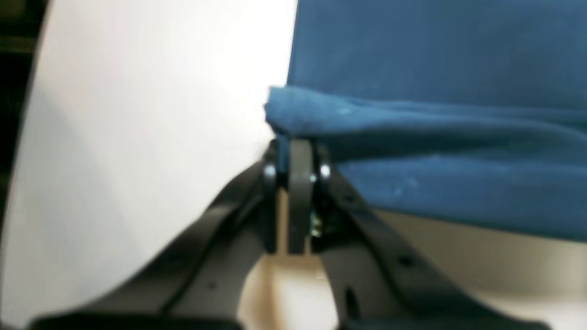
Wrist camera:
- distance camera to the spot at x=225, y=163: 22.6 centimeters
- distance camera to the spot at x=276, y=36: 23.4 centimeters
- distance camera to the spot at x=173, y=31: 23.8 centimeters
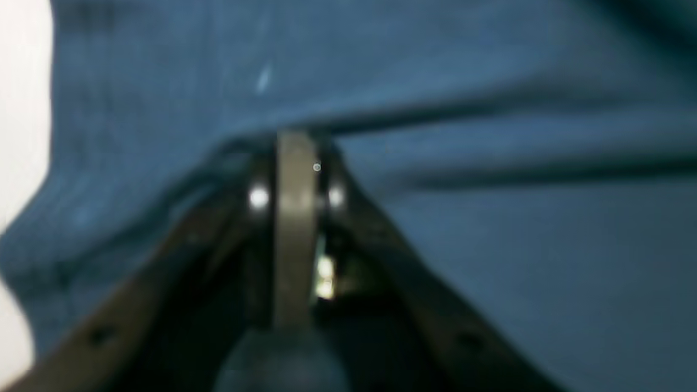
- distance camera to the spot at x=649, y=366: 14.6 centimeters
- distance camera to the spot at x=4, y=97: 13.8 centimeters
- distance camera to the spot at x=406, y=169: 13.2 centimeters
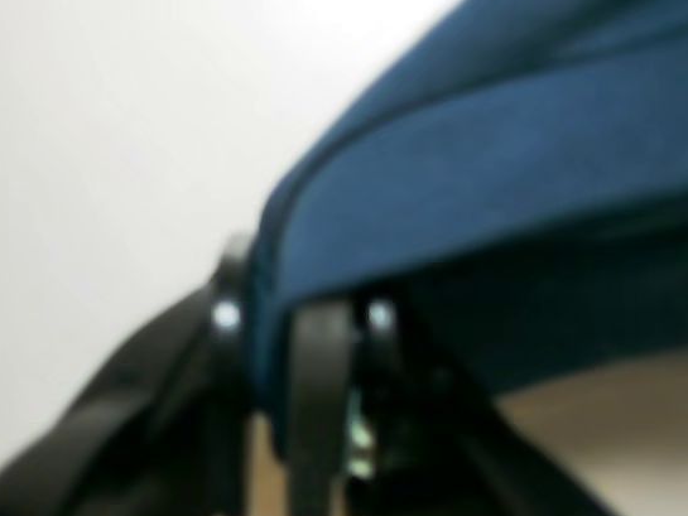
- distance camera to the spot at x=470, y=403: 8.3 centimeters
- distance camera to the spot at x=624, y=442: 14.3 centimeters
- distance camera to the spot at x=220, y=384: 8.9 centimeters
